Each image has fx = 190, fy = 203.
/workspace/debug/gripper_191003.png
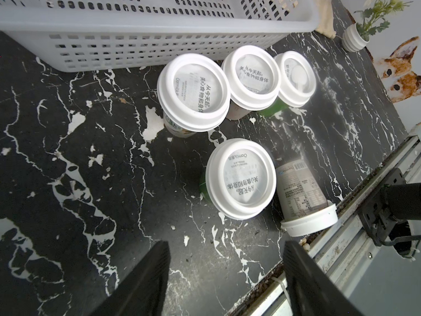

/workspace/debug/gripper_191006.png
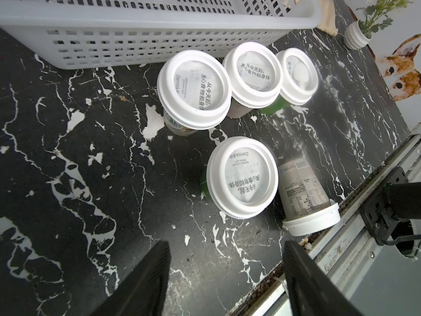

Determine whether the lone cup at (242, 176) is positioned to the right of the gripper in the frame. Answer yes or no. yes
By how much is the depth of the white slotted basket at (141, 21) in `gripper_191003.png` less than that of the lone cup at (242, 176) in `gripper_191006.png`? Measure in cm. 4.3 centimeters
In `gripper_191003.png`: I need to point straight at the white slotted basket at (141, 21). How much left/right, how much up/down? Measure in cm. left: 6.3 centimeters and up: 10.2 centimeters
